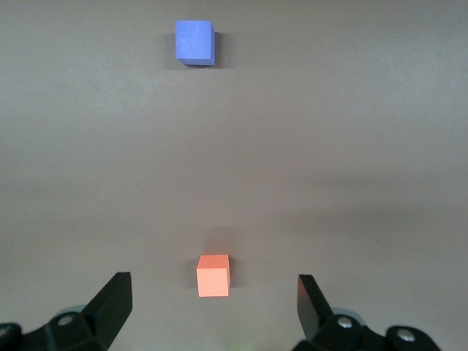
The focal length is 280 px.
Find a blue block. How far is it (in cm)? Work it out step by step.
Position in the image: (194, 34)
Endpoints: (175, 43), (214, 43)
Apparent size = 214 − 175 = 39 px
True size ≈ 6.5 cm
Depth = focal length × true size / apparent size = 280 × 6.5 / 39 = 46.7 cm
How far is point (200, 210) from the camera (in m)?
0.592
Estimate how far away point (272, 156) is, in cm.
56.5
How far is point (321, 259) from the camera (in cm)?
60.8
